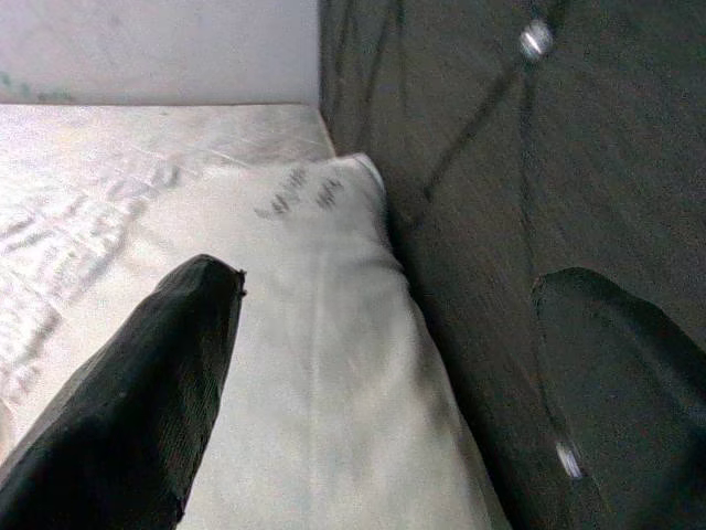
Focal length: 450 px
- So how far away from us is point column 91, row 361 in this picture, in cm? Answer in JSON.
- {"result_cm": 6.6}
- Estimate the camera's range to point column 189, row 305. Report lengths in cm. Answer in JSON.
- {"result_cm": 7.6}
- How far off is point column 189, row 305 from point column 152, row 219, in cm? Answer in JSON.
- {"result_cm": 40.1}
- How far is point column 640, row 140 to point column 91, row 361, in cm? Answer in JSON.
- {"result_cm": 19.9}
